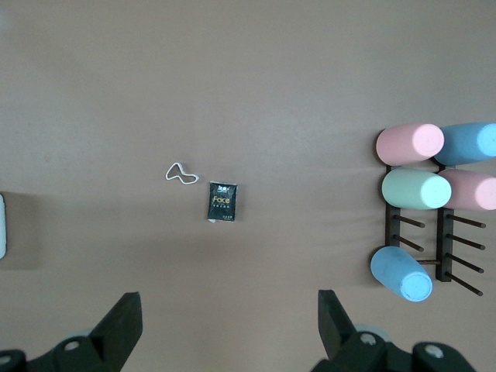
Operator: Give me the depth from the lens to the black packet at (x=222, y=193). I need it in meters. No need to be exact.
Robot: 0.58 m
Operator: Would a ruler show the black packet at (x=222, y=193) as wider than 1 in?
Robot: yes
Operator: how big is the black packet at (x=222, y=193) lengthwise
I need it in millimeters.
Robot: 72 mm
